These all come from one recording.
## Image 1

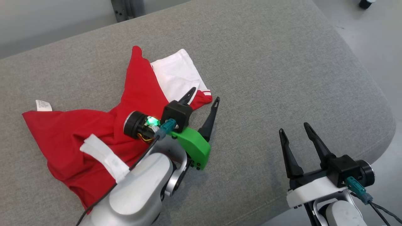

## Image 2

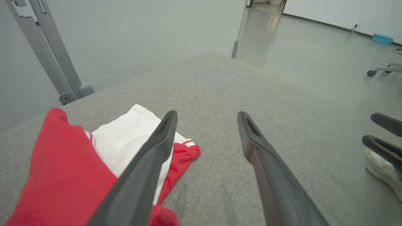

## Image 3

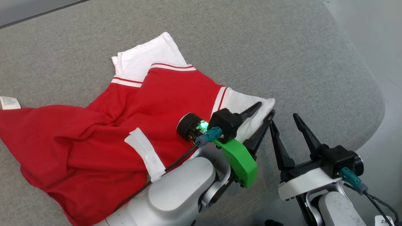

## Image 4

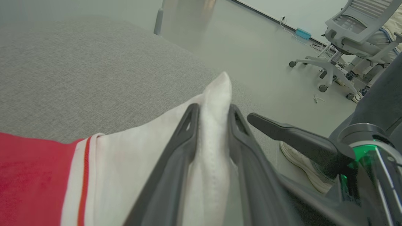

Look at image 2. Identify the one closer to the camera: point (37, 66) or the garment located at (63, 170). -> the garment located at (63, 170)
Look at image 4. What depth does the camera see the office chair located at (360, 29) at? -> approximately 53.6 in
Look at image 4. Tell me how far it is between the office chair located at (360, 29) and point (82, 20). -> approximately 75.4 in
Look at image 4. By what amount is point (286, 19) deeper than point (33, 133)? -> approximately 115.4 in
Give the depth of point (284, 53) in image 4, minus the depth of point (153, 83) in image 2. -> 70.0 in
